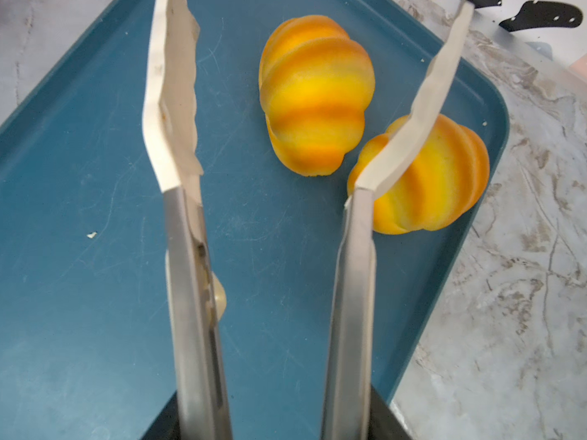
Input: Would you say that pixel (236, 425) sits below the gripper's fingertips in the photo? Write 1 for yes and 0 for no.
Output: 1.
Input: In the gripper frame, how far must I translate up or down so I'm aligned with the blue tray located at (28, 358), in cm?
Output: You'd move 4.2 centimetres down.
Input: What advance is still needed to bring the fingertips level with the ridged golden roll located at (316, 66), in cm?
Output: 10.0 centimetres in the pointing direction.
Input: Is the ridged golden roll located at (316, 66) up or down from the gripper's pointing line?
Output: You'd move up.
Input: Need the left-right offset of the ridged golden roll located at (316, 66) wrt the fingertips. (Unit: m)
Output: My estimate is 0.023 metres to the right.
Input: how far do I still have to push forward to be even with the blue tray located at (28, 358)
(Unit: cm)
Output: Looks like 4.4 centimetres.
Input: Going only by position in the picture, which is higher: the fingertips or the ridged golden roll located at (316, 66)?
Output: In the picture, the ridged golden roll located at (316, 66) appears higher than the fingertips.
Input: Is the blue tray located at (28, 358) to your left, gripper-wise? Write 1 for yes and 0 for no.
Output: 1
